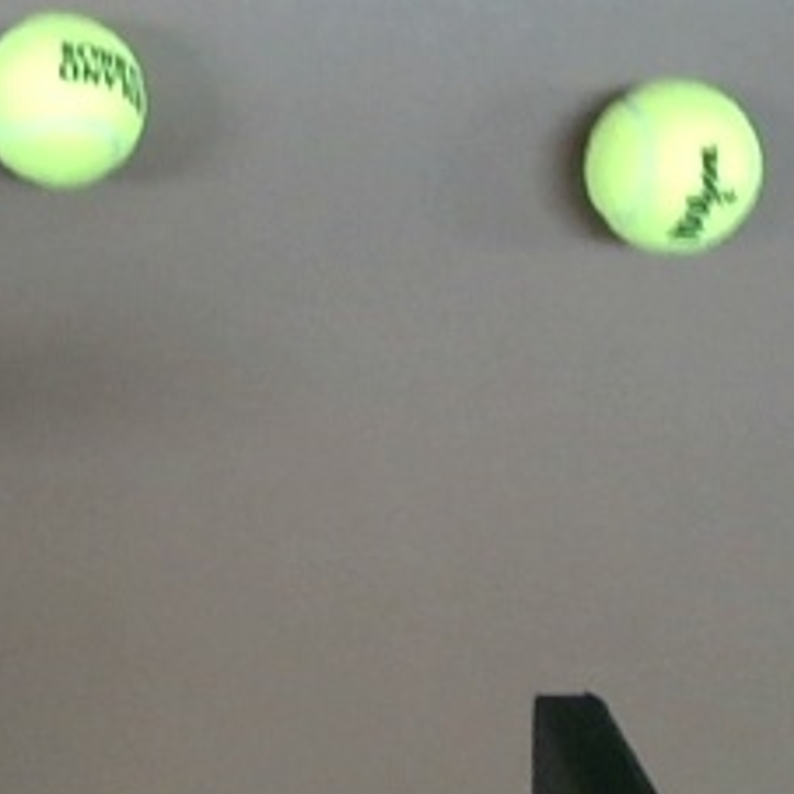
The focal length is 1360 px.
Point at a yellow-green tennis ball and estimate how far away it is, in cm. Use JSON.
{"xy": [57, 85], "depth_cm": 50.7}
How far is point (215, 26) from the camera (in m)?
0.57
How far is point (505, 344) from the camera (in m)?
0.59
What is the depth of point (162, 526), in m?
0.60
